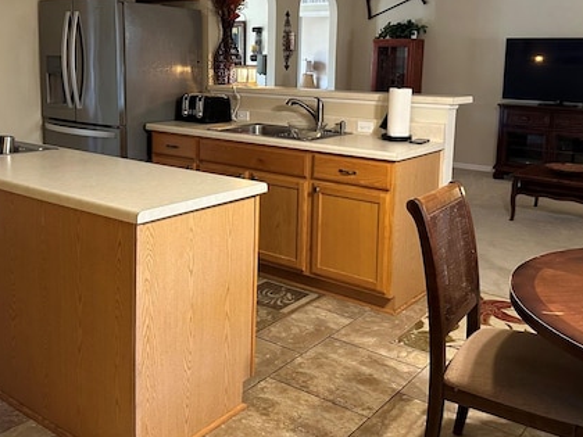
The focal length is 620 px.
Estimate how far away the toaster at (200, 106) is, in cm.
425.4
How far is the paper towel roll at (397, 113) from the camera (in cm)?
334.4
